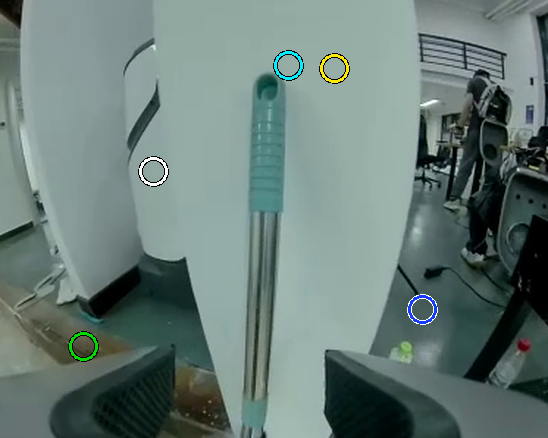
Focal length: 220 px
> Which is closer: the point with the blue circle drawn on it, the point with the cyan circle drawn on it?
The point with the cyan circle drawn on it.
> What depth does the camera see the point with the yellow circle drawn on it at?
Roughly 129 millimetres.
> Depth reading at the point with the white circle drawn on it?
Roughly 675 millimetres.
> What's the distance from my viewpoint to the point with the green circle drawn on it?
Roughly 599 millimetres.
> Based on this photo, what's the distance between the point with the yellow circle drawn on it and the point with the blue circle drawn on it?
Roughly 1028 millimetres.
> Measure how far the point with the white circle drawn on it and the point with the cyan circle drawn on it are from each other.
Roughly 684 millimetres.
